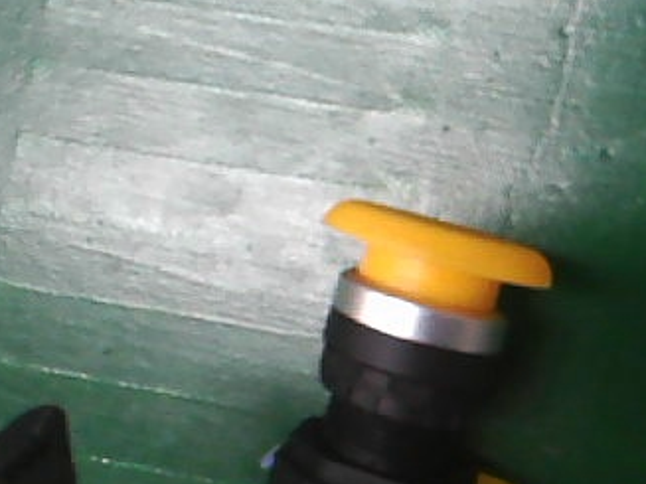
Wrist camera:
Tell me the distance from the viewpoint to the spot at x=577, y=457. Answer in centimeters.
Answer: 17.6 centimeters or so.
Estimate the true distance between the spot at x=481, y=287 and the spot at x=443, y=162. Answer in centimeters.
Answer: approx 3.2 centimeters
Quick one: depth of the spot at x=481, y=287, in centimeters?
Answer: Roughly 15.9 centimeters from the viewpoint.
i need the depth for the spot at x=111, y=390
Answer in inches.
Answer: Its depth is about 7.6 inches.
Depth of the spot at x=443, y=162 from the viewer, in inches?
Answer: The depth is 7.1 inches.
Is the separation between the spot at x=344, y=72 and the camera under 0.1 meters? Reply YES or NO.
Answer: NO.
